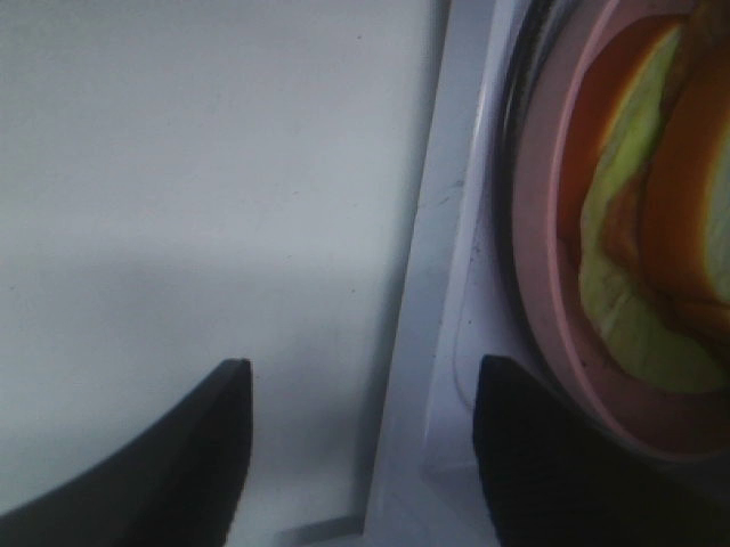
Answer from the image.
Let me check the distance from the surface at (145, 121) to the surface at (111, 427). Answer in a sentence. Answer: In the real scene, the surface at (145, 121) and the surface at (111, 427) are separated by 0.111m, point to point.
When you look at this photo, can you tell me which of the two, the surface at (130, 152) or the surface at (305, 263), is positioned farther away from the camera that took it? Answer in a sentence. Answer: Between the surface at (130, 152) and the surface at (305, 263), the one lying at greater depth is the surface at (305, 263).
Which is closer to where the photo was taken from, the surface at (591, 34) or the surface at (111, 427)? Answer in a sentence. Answer: In this photo, of the surface at (591, 34) and the surface at (111, 427), the one closer to the camera is the surface at (591, 34).
Identify whichever of the surface at (145, 121) and the surface at (241, 503) lies farther from the camera. Answer in a sentence. Answer: For the surface at (145, 121) versus the surface at (241, 503), the deeper object is the surface at (241, 503).
From the camera, how far is the surface at (451, 205)? Answer in a sentence. Answer: Seen from the camera, the surface at (451, 205) lies at a depth of 0.205m.
Measure the surface at (130, 152) to the surface at (305, 263), straight line. Answer in a sentence. Answer: The distance of the surface at (130, 152) from the surface at (305, 263) is about 0.078m.
